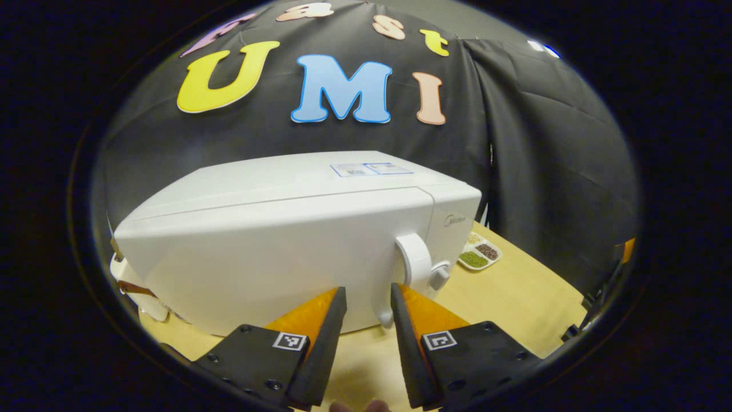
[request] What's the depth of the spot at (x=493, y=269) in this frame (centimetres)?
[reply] The spot at (x=493, y=269) sits about 37.8 cm away.
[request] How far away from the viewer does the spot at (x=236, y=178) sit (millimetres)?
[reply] Close to 182 mm.
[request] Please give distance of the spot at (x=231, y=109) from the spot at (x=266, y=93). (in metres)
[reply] It's about 0.123 m.
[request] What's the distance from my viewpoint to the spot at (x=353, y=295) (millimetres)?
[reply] Estimated at 167 mm.
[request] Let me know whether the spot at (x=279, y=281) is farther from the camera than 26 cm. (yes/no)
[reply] No
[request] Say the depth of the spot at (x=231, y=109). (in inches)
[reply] The depth is 13.7 in.
